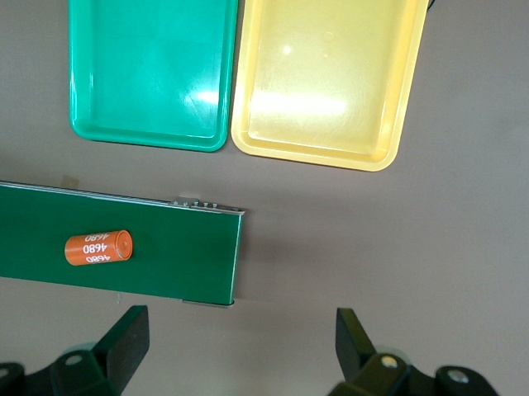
Judged from the camera's view, is the sentence 'the orange cylinder at <97, 247> is not on the gripper's left' true or false?
[A] false
[B] true
Answer:
A
Would a rule saying the gripper must be to the right of the orange cylinder at <97, 247>, in the camera's view, be satisfied?
[A] no
[B] yes
Answer:
B
